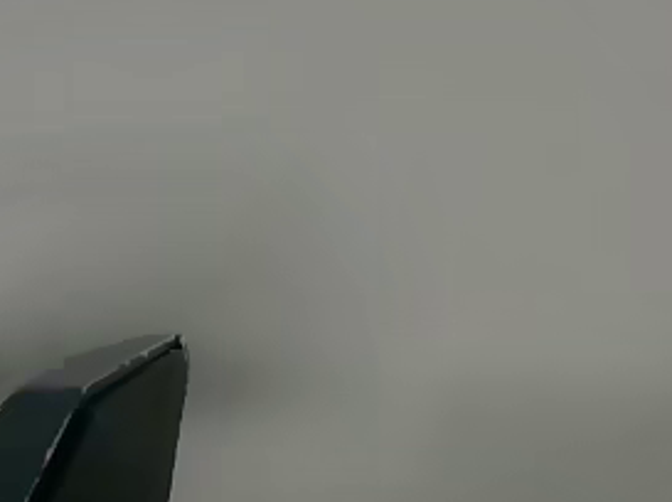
[INFO] the point at column 92, row 478 distance from lens (cm): 8
[INFO] camera range to the point at column 94, row 422 (cm): 8
[INFO] the point at column 38, row 399 z-depth (cm): 8
[INFO] distance camera to the point at column 102, row 439 (cm): 8
